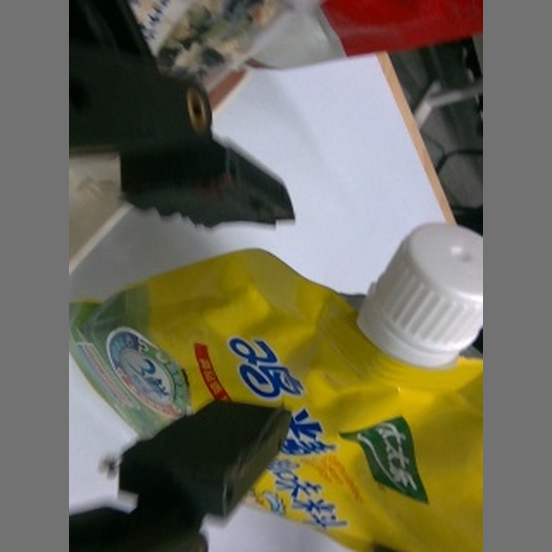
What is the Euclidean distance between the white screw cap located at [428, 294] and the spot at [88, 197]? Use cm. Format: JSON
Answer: {"value_cm": 16.3}
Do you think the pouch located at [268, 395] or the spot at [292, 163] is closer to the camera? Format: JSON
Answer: {"value": "pouch located at [268, 395]"}
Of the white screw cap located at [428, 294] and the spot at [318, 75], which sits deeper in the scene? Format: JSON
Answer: {"value": "spot at [318, 75]"}
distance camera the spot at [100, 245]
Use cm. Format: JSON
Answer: {"value_cm": 20.2}
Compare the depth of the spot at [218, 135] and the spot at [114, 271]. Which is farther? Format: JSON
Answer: {"value": "spot at [218, 135]"}
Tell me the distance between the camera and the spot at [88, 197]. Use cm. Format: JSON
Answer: {"value_cm": 18.0}
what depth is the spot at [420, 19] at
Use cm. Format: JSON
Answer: {"value_cm": 13.4}
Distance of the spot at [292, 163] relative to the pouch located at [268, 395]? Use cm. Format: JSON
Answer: {"value_cm": 23.1}
